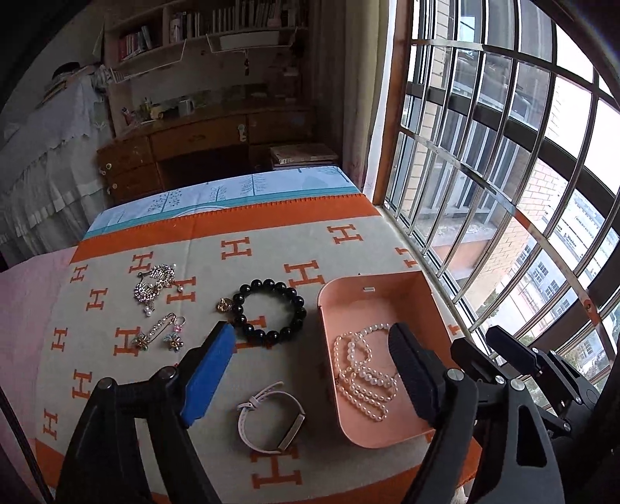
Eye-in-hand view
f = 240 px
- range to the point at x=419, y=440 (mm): 173
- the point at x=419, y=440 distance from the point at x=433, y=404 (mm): 186
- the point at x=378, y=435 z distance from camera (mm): 179
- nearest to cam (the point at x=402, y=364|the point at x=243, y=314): point at x=402, y=364
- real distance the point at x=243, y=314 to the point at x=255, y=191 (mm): 302
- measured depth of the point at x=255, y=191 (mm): 482
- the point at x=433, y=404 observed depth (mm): 62
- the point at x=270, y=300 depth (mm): 294
